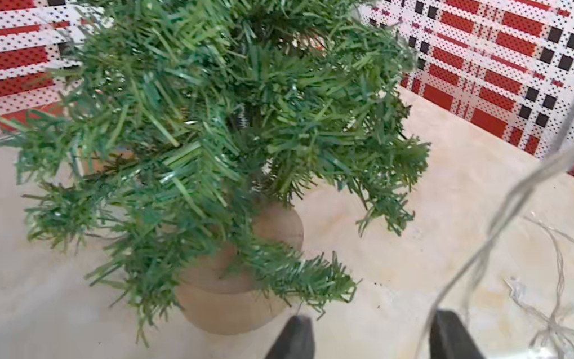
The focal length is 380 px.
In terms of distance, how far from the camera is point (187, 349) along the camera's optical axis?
340mm

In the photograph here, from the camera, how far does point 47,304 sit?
1.216 ft

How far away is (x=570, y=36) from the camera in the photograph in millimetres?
491

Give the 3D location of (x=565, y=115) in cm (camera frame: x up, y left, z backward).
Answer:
(9.4, -45.7, -54.0)

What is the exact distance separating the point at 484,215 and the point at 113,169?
1.304 ft

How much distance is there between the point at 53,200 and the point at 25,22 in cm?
39.4

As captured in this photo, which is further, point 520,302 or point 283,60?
point 520,302

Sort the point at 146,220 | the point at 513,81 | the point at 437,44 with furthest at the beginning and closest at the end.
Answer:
the point at 437,44, the point at 513,81, the point at 146,220

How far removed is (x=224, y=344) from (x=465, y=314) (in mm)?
211

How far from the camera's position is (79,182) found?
9.84 inches

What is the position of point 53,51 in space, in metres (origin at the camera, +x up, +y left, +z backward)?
(0.164, 0.301, -0.561)

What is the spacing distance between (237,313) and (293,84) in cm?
18.7

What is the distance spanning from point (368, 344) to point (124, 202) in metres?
0.22

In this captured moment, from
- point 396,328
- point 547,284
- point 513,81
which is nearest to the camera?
point 396,328

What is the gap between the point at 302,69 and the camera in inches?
8.66

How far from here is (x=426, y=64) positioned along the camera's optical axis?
71.5 cm

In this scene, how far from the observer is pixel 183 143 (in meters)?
0.25

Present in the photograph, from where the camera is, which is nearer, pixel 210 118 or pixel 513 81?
pixel 210 118

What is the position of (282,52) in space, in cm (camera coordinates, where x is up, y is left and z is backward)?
(7.4, 0.2, -23.3)

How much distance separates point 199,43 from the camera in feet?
0.59

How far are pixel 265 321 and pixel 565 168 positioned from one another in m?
0.55

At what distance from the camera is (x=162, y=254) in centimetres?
22.7

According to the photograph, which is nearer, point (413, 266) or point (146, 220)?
point (146, 220)
